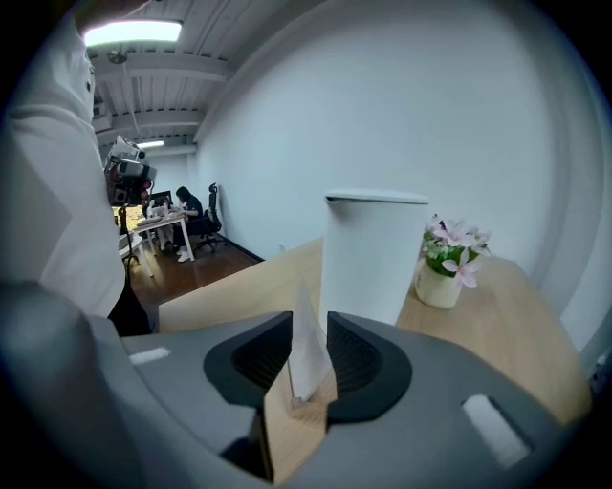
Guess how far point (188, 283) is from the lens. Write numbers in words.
one thousand five hundred thirty-four millimetres

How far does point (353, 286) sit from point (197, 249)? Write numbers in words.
three thousand two hundred fifty-three millimetres

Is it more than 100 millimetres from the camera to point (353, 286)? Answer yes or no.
yes

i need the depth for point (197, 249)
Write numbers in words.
two thousand four hundred ninety-five millimetres

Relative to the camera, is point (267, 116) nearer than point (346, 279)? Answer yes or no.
no

